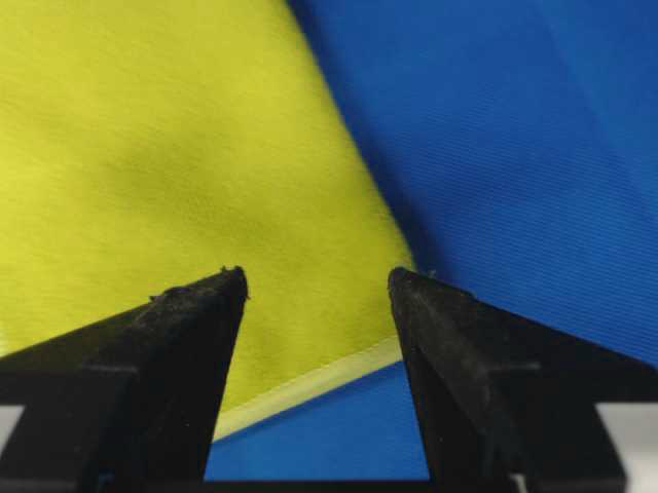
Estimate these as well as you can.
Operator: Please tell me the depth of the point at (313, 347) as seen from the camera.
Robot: About 21.8 centimeters.
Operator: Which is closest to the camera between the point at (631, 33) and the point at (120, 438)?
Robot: The point at (120, 438).
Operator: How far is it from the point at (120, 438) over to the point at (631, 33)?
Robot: About 22.8 centimeters.
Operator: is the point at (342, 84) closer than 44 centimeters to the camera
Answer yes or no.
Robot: Yes.
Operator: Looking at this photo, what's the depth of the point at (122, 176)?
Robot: About 23.4 centimeters.
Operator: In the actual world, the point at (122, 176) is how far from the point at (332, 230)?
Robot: About 7.6 centimeters.
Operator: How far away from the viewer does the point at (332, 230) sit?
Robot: About 22.7 centimeters.
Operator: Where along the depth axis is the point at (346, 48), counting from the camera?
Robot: About 24.8 centimeters.
